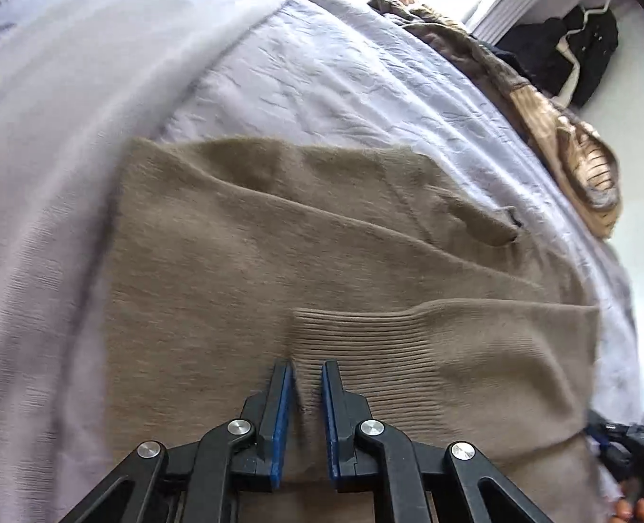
camera to the tan knit sweater @ <255, 255> distance pls
13.9 centimeters

Would you say the pale lilac bed cover @ <351, 80> lies more than 20 centimeters from where the camera is? (Y/N)
Y

I want to know how far pixel <339, 300> is from the camera.
14.5 centimeters

How far does pixel <101, 372> lie from the point of view of this shot?
9.6 centimeters

Tell me how far into the scene pixel <341, 117> sits, measured from the camera.
22.3 centimeters

Camera distance of pixel <160, 287>?
11.1 centimeters

